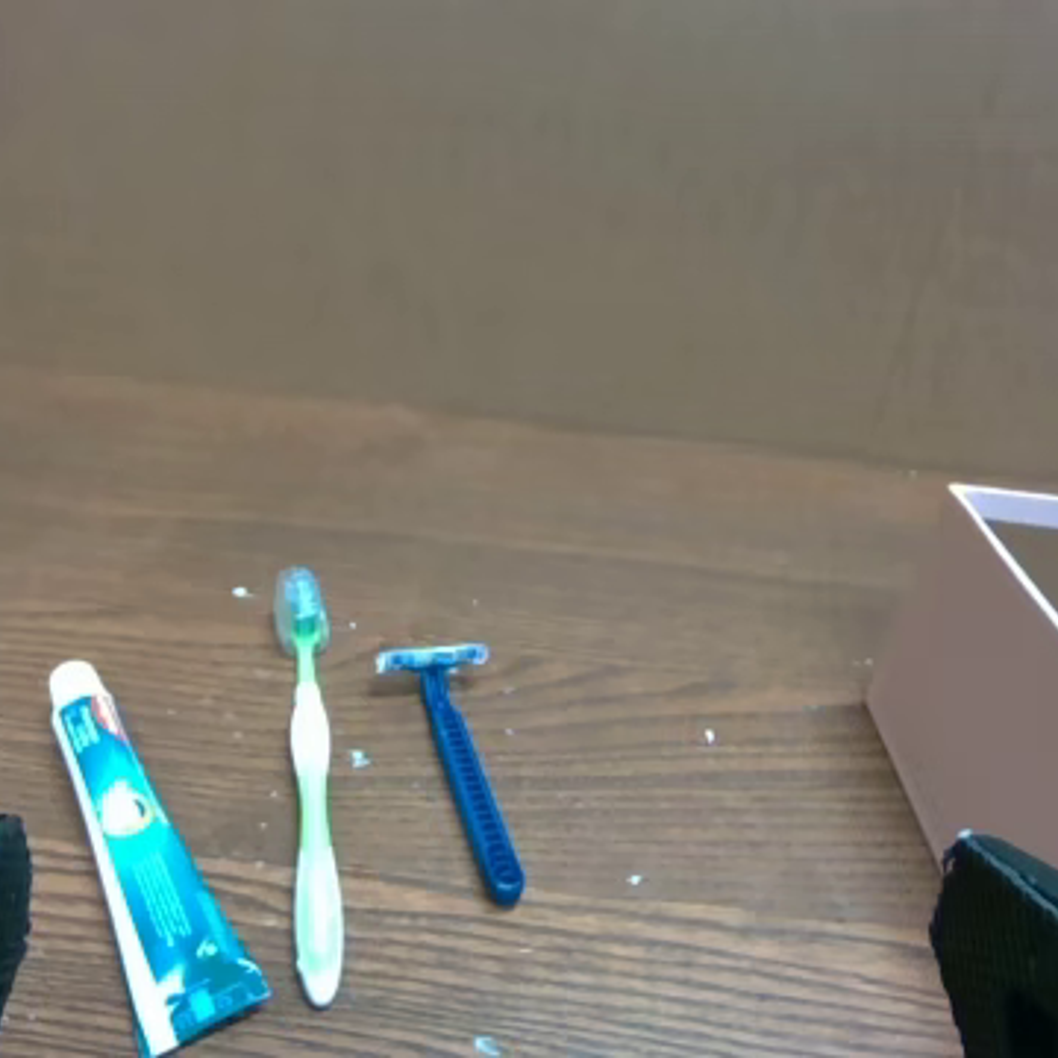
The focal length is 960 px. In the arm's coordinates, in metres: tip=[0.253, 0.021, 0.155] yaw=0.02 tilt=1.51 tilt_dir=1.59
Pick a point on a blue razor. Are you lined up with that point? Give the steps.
Blue razor: at (424, 659)
Where the gripper would land, going straight down: below the image
Gap right in the image ≈ -0.003 m
Gap up in the image ≈ 0.231 m
Image right, in the arm's axes = (cos(yaw), sin(yaw)) = (cos(0.02), sin(0.02)) = (1.000, 0.020)
Image up, in the arm's axes = (-sin(yaw), cos(yaw)) = (-0.020, 1.000)
Move = gap right * image right + gap up * image up = -0.003 * (1.000, 0.020) + 0.231 * (-0.020, 1.000) = (-0.008, 0.231) m
Target = tip + move = (0.253, 0.021) + (-0.008, 0.231) = (0.245, 0.252) m
Length of the move = sqrt((-0.008)^2 + 0.231^2) = 0.231 m
Lined up (within 0.02 m)? 0.231 >= 0.02, so no
